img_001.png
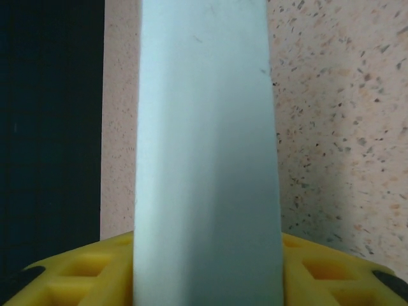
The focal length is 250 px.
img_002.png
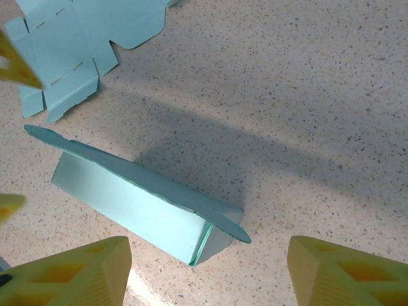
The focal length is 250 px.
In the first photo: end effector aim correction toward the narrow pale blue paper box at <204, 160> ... left: 0 cm, then up: 4 cm
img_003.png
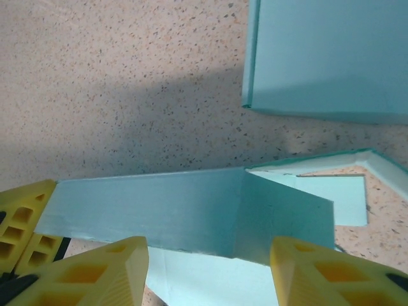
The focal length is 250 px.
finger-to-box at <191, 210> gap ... 2 cm
